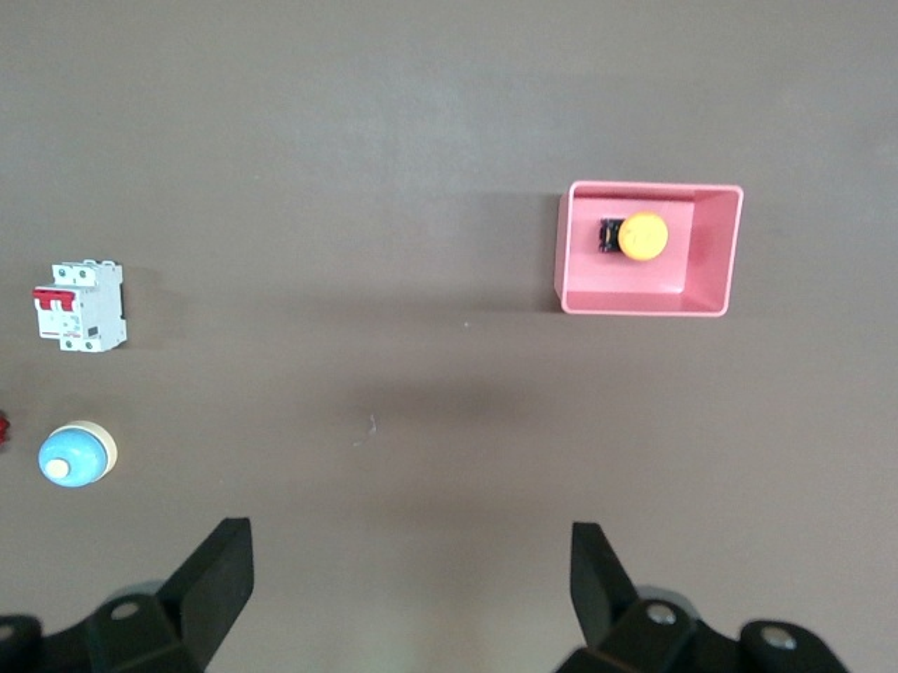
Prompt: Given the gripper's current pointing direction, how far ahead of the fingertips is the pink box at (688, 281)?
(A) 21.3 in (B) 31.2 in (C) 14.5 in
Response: (C) 14.5 in

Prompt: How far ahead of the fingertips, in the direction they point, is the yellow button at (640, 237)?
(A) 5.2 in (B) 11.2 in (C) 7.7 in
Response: (B) 11.2 in

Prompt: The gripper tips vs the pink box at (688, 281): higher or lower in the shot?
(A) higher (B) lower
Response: (B) lower

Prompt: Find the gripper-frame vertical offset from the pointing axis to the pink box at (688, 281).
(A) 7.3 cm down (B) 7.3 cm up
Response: (B) 7.3 cm up

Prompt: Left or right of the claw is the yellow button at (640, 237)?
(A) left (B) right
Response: (B) right

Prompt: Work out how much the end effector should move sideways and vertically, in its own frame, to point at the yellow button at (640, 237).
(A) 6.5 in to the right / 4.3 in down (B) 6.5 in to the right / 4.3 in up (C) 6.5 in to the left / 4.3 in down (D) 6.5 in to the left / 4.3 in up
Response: (B) 6.5 in to the right / 4.3 in up

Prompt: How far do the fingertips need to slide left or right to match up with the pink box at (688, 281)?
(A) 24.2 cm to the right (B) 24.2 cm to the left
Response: (A) 24.2 cm to the right

